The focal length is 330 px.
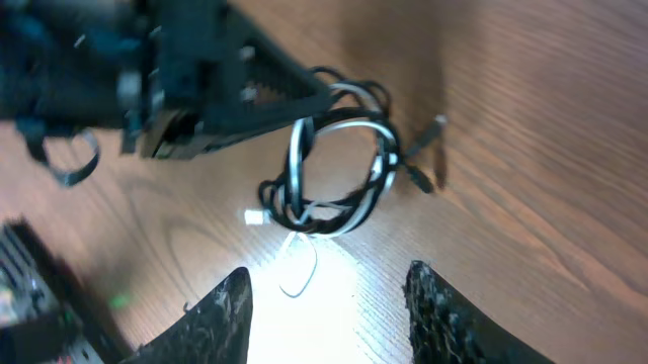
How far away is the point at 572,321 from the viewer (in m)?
0.26

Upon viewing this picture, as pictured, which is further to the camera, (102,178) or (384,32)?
(102,178)

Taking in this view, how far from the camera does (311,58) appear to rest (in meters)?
0.36

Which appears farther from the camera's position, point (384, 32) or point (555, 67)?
point (384, 32)

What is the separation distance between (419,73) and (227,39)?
229mm

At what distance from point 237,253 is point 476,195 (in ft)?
0.84

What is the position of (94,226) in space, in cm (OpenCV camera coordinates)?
(-31.5, 6.5, 45.4)

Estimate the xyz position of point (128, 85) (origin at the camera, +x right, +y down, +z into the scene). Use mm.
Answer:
(-75, -37, 127)

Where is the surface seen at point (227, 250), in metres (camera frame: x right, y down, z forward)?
(-0.107, 0.080, 0.377)

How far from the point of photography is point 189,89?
0.400ft

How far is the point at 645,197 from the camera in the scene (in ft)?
0.83

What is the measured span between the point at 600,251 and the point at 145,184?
19.19 inches

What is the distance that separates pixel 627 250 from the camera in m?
0.26

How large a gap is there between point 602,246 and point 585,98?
0.12 m

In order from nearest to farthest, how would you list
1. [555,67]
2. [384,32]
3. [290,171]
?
[290,171]
[555,67]
[384,32]

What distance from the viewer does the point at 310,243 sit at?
0.34 metres

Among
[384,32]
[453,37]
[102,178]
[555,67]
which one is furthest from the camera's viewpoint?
[102,178]

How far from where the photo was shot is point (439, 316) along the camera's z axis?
2.64 inches

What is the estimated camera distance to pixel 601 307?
256mm

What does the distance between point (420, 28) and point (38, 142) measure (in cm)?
31.9

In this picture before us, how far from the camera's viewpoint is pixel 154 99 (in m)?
0.12

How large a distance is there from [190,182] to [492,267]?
1.115 ft

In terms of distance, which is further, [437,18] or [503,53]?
[437,18]
